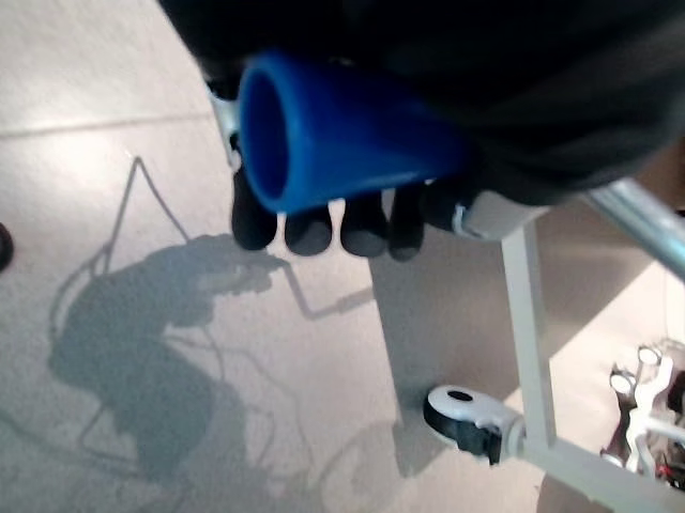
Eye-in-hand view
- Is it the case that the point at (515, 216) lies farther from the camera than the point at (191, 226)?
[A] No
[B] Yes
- [A]
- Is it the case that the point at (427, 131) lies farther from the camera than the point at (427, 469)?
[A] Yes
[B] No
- [B]
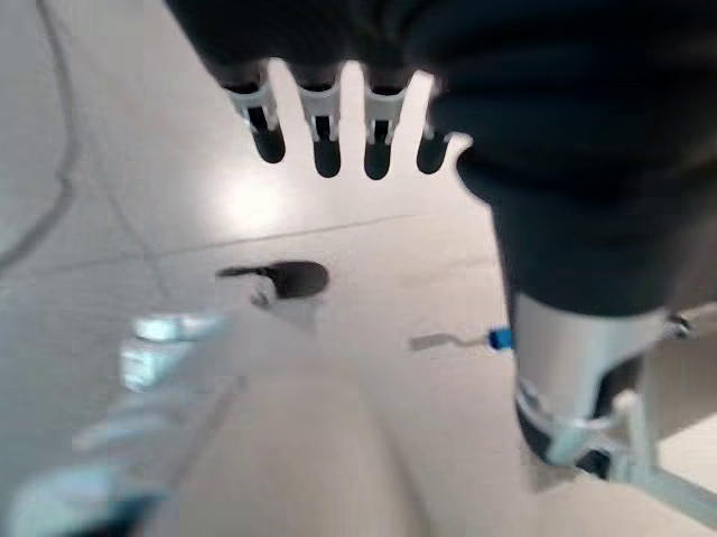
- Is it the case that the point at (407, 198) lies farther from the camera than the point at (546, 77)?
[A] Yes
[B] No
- [A]
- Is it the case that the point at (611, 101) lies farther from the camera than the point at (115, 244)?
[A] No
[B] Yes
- [A]
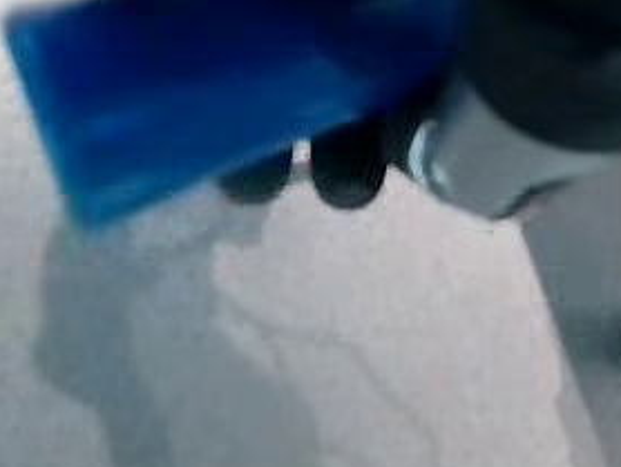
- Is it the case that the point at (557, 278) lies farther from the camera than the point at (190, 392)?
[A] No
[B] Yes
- [B]
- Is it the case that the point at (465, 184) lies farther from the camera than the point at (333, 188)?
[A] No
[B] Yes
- [A]
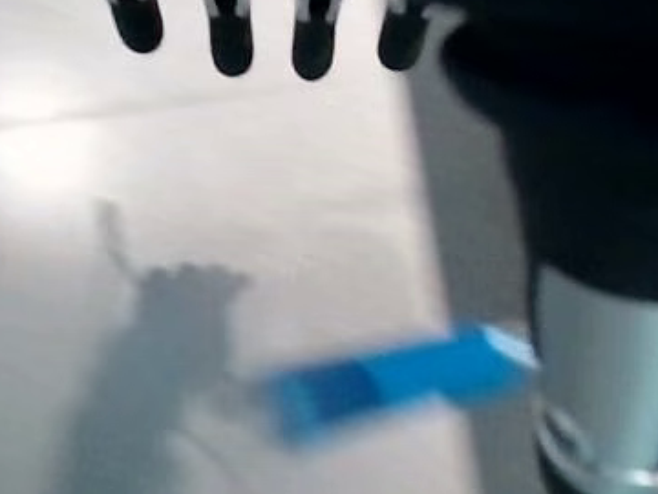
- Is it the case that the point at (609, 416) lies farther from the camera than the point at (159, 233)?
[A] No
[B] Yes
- [A]
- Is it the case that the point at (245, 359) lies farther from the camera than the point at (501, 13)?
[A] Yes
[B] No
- [A]
